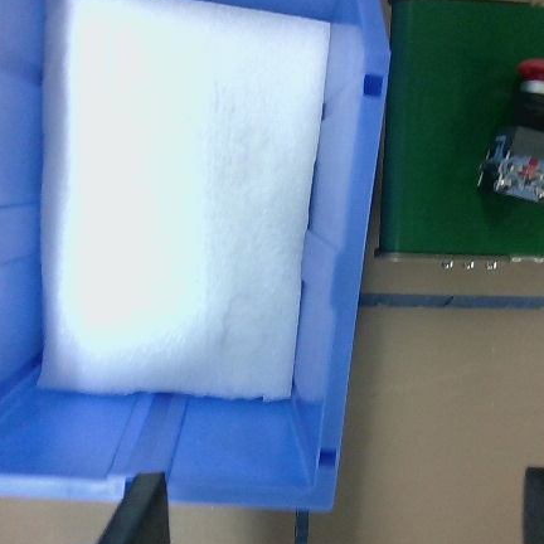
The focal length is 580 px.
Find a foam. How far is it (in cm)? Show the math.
Position in the image: (184, 103)
Opposite edges: (150, 390), (189, 1)
Apparent size = sqrt((189 - 150)^2 + (390 - 1)^2) = 391 px
True size ≈ 24.4 cm
Depth = focal length * true size / apparent size = 580 * 24.4 / 391 = 36.2 cm
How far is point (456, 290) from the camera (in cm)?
43.4
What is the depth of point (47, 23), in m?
0.34
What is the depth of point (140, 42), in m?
0.35
